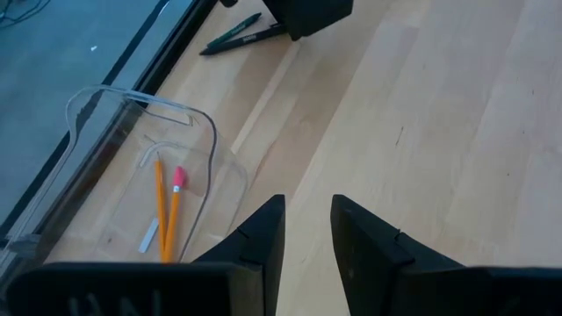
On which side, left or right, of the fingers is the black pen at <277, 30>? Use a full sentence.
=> To line up with the black pen at <277, 30>, the gripper must shift left.
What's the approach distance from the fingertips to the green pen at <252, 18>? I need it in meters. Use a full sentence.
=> The remaining forward travel before the fingers are even with the green pen at <252, 18> is 0.344 meters.
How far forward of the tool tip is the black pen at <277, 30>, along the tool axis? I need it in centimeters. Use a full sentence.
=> Measured along the approach axis, the fingertips are short of the black pen at <277, 30> by 32.1 centimeters.
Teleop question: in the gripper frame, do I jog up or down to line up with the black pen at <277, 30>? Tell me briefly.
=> It's up in the gripper's frame.
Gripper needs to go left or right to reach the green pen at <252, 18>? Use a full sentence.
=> Aligning the TCP with the green pen at <252, 18> requires a shift to the left.
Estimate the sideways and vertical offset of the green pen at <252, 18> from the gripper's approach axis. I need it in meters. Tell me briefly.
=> Move the gripper 0.055 meters left and 0.107 meters up.
